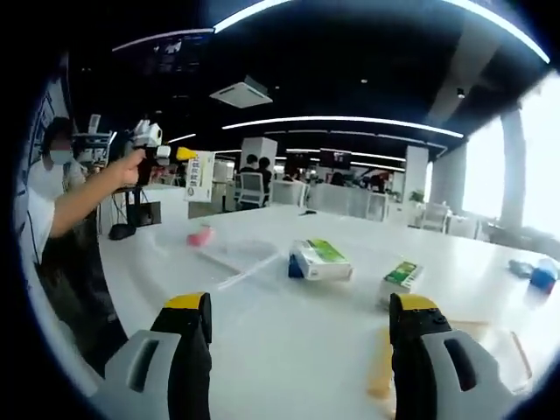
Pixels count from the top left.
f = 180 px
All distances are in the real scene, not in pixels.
The direct distance between pixel (x=375, y=109) and pixel (x=265, y=232) works out to 3.94 m.
Between pixel (x=375, y=109) and pixel (x=290, y=211), the lens is nearest to pixel (x=290, y=211).
Of pixel (x=265, y=232) and pixel (x=408, y=183), the camera is farther from pixel (x=408, y=183).
